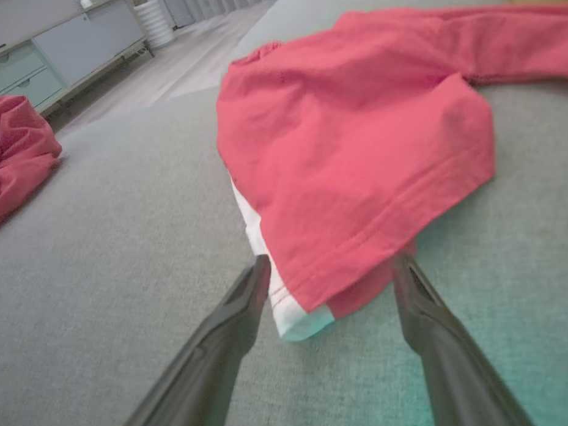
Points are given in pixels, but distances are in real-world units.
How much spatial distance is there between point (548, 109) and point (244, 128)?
0.19 metres

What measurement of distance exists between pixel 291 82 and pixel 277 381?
19.0cm

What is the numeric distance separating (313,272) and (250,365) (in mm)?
54

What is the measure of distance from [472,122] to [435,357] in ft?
0.41

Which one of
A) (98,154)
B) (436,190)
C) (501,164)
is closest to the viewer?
(436,190)

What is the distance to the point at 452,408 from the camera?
5.4 centimetres

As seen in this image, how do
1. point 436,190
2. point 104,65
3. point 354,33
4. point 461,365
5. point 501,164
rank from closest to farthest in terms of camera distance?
point 461,365 → point 436,190 → point 501,164 → point 354,33 → point 104,65

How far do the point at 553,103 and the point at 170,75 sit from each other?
2.43 metres

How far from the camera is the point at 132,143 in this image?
1.187 feet

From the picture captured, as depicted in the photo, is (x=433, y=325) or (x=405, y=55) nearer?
(x=433, y=325)

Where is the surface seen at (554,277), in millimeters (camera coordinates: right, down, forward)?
(110, 26, 106)

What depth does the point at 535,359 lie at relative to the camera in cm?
9.3

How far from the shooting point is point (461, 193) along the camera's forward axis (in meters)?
0.13

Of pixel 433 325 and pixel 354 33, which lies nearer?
pixel 433 325

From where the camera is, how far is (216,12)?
3556mm

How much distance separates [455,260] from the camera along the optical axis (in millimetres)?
126

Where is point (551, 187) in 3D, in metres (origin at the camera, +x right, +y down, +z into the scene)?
(0.130, -0.013, 0.130)

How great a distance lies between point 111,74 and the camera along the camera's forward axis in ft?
9.67

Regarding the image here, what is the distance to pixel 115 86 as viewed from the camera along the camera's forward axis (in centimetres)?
255.1

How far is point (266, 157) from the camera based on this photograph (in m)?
0.20

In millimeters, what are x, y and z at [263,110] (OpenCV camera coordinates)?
(-13, -71, 219)

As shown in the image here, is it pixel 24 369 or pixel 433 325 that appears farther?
pixel 24 369

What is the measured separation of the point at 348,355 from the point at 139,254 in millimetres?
157
